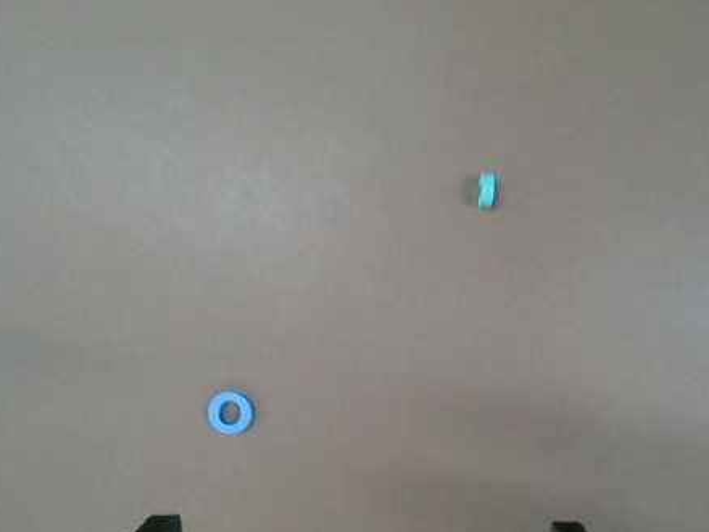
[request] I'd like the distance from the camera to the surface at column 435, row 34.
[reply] Approx. 18.2 inches
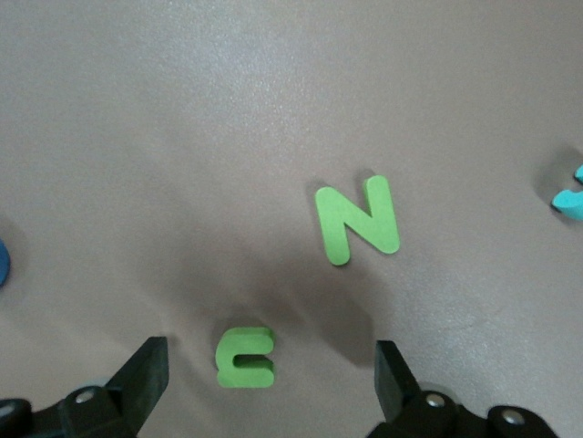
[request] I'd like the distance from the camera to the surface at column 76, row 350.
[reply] Approx. 6.0 inches
